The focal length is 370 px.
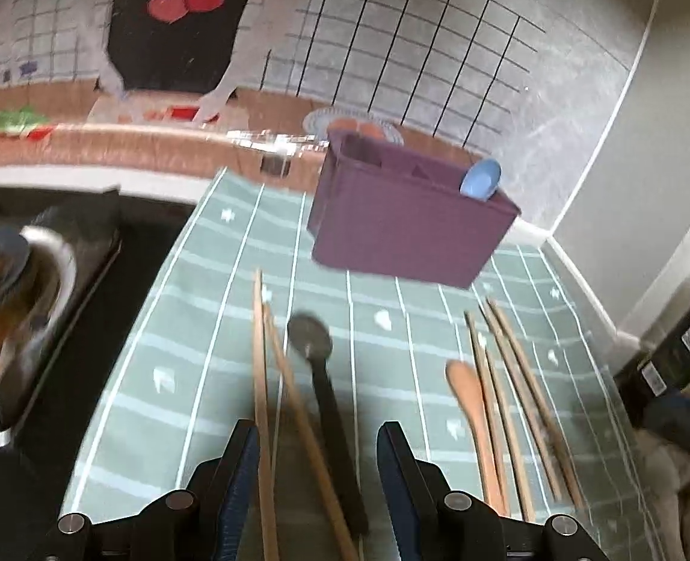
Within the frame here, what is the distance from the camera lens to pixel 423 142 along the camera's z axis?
41.5cm

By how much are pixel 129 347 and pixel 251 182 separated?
26.5 centimetres

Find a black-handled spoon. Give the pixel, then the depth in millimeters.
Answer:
(330, 407), 224 millimeters

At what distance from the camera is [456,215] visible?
1.049 feet

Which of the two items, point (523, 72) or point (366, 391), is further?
point (523, 72)

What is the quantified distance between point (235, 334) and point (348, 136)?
0.687 feet

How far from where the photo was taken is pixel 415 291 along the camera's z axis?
357 mm

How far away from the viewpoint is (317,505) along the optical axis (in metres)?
0.169

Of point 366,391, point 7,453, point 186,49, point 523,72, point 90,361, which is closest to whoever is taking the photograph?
point 7,453

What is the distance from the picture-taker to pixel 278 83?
0.365 m

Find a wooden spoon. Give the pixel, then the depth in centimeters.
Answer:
(473, 419), 24.6 centimeters

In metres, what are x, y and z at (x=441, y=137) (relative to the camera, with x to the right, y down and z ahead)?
(0.116, -0.173, 0.411)

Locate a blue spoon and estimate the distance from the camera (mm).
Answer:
[480, 178], 370 mm

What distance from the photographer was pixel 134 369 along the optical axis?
191mm

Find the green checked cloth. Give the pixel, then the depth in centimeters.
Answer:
[195, 310], 24.7 centimeters

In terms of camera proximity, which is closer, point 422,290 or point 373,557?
point 373,557

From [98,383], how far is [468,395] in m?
0.258

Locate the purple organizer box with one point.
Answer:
(405,226)

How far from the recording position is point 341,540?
0.154 metres

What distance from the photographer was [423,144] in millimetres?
415

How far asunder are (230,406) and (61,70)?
1.503ft

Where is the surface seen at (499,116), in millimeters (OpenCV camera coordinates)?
(187, -203, 391)
